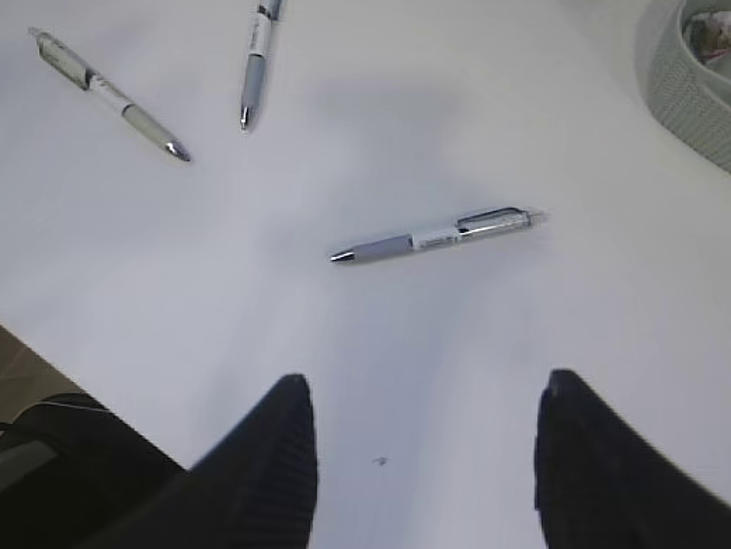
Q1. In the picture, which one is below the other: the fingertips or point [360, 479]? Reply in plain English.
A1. Point [360, 479] appears below the fingertips in the picture.

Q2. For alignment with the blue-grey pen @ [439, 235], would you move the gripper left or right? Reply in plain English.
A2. The blue-grey pen @ [439, 235]? right.

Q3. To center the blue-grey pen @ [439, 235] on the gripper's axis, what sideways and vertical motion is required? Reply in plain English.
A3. Move the gripper 1.6 cm right and 11.0 cm down.

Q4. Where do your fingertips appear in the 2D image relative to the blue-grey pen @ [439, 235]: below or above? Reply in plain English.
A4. In the 2D image, the fingertips are below the blue-grey pen @ [439, 235].

